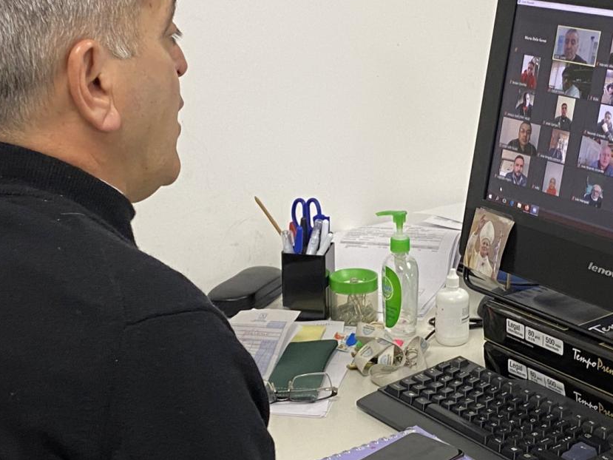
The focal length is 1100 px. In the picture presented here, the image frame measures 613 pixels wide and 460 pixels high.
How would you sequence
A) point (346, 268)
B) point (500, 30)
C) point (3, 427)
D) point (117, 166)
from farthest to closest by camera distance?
point (346, 268) > point (500, 30) > point (117, 166) > point (3, 427)

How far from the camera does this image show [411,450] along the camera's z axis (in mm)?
1339

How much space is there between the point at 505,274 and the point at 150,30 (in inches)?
31.2

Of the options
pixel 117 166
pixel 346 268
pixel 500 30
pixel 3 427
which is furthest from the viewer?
pixel 346 268

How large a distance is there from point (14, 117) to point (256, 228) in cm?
111

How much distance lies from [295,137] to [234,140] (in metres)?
0.14

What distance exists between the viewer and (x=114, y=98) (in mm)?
1084

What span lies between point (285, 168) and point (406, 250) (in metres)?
0.41

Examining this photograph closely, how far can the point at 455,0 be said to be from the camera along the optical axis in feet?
7.42

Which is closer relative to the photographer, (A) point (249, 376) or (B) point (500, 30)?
(A) point (249, 376)

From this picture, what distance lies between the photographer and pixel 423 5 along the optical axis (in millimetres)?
2216

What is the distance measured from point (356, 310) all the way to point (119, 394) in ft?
3.17

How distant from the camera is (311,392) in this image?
1.55 m

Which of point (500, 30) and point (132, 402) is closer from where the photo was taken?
point (132, 402)

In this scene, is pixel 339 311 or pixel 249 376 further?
pixel 339 311

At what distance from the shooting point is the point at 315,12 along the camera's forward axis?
2082 mm

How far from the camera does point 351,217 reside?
225 centimetres

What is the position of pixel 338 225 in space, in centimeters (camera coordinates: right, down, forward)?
(7, -1, 224)

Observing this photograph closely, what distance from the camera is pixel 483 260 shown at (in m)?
1.62

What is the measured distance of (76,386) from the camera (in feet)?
2.94

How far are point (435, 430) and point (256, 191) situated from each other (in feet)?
2.65

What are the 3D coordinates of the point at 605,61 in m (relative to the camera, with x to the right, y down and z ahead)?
(0.39, -0.22, 1.43)

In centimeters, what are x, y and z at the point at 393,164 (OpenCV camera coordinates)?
(18, -14, 227)
